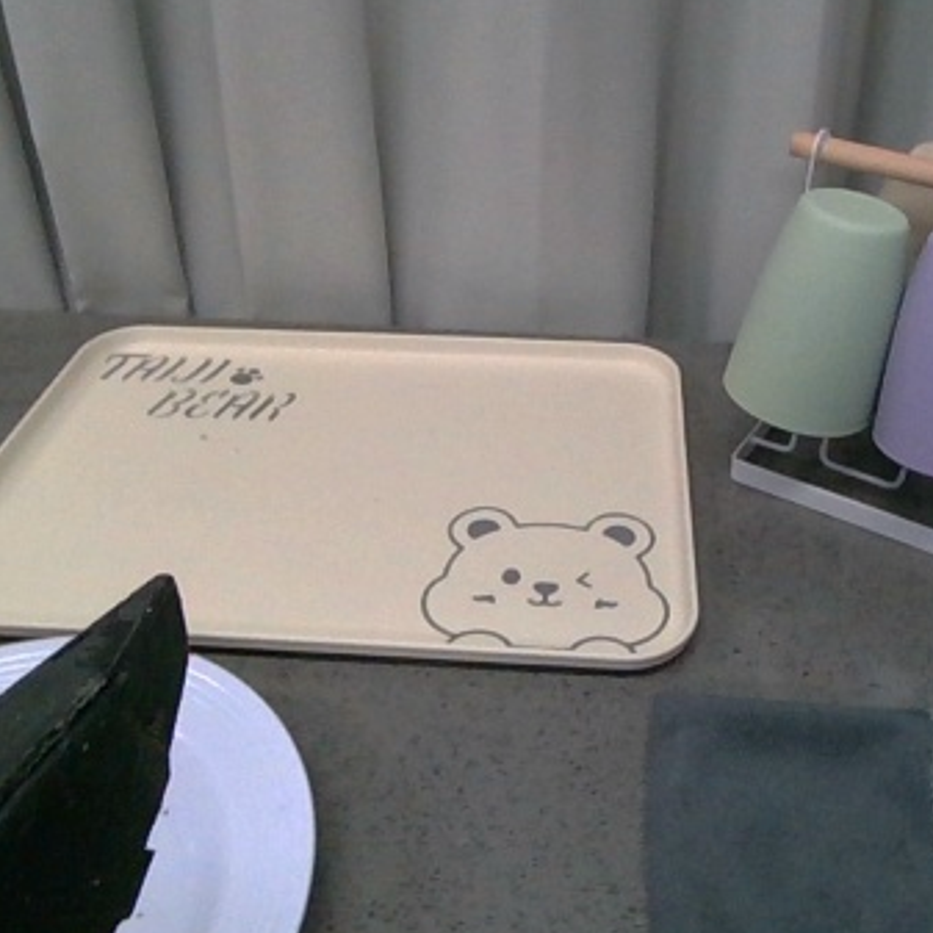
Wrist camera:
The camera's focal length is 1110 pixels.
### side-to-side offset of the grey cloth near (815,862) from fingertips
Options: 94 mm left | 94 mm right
94 mm right

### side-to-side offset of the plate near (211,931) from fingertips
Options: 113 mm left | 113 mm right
113 mm left

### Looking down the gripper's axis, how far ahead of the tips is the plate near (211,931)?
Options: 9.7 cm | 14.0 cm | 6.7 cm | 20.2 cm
14.0 cm

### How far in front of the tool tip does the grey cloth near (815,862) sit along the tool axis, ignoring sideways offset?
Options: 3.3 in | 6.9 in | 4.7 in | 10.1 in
6.9 in

